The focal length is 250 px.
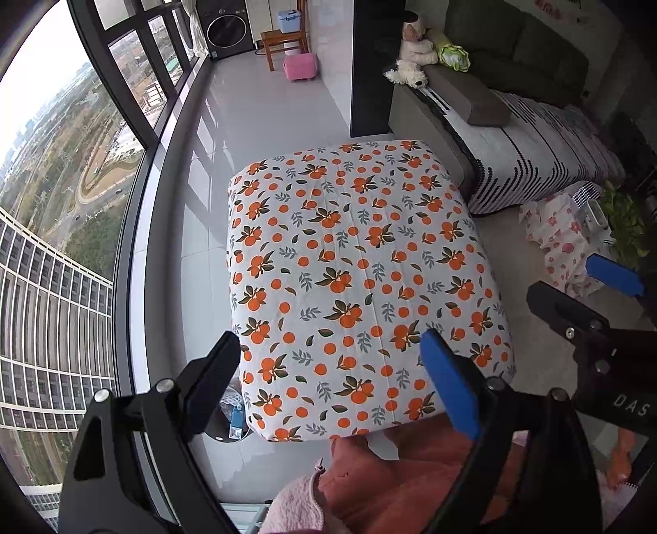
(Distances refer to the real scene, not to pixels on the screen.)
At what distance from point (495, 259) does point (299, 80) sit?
2.150 meters

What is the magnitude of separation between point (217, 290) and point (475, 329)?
3.528ft

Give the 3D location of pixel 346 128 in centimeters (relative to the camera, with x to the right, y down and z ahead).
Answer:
(11.3, -93.5, 150.7)

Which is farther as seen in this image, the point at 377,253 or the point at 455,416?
the point at 377,253

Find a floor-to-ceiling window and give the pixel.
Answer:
[74, 197]

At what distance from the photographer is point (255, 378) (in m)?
0.411

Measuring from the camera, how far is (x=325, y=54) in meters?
1.400

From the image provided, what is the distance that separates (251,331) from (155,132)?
174.1cm

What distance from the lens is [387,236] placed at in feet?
1.587

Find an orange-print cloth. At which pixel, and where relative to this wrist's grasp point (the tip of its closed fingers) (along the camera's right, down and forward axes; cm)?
(353, 284), offset (4.3, -0.5, 32.2)

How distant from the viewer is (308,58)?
5.298 ft

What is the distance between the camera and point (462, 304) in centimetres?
43.0

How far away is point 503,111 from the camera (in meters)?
0.813

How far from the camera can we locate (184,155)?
1502 millimetres

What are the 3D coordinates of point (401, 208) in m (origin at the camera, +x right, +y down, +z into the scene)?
(0.152, -0.126, 0.509)

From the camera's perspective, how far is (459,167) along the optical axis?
86.1cm

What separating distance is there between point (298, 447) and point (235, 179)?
1017 mm

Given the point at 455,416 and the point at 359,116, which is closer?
the point at 455,416

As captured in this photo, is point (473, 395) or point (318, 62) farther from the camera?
point (318, 62)
